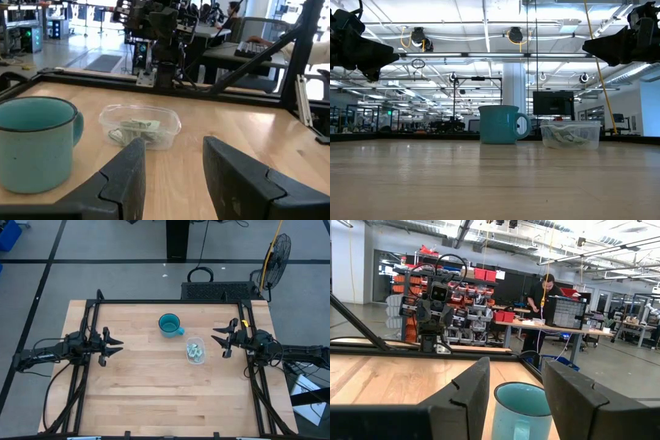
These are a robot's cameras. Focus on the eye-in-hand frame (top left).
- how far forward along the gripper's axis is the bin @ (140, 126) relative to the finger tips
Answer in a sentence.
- Looking down the gripper's axis, the fingertips are behind the bin @ (140, 126) by 12.6 in.
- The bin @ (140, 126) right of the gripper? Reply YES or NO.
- NO
